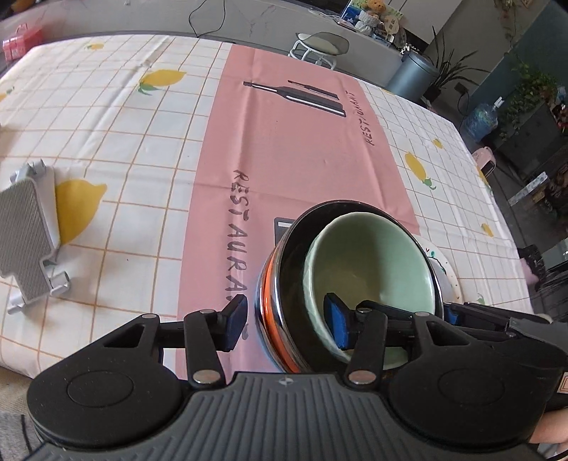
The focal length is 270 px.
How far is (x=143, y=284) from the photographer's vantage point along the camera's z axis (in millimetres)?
186

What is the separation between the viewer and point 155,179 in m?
0.23

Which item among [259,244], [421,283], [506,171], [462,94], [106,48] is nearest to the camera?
[421,283]

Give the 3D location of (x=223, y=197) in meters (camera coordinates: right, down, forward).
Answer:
(-0.059, -0.038, 0.249)

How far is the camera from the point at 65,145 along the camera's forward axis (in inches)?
8.21

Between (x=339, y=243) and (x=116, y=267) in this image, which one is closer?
(x=339, y=243)

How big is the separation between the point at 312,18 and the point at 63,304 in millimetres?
1717

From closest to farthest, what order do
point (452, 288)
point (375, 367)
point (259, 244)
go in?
point (375, 367), point (259, 244), point (452, 288)

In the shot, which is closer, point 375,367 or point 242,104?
point 375,367

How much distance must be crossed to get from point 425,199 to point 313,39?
1.20 m

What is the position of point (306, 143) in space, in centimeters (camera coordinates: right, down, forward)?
(2.9, -12.2, 33.1)

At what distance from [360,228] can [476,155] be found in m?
1.92

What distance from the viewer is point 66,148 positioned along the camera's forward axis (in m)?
0.21

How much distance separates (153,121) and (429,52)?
7.298 feet

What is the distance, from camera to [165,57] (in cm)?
33.5

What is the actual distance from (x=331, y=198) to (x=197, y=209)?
0.15 meters

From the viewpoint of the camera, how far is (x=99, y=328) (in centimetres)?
15.6

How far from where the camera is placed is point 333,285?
160 mm

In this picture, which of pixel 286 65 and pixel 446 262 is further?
pixel 286 65

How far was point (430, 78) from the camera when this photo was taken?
1.29m

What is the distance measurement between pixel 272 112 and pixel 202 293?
0.26m

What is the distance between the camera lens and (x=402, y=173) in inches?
15.14

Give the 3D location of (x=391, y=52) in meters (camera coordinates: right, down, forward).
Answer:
(0.712, -1.235, 1.351)
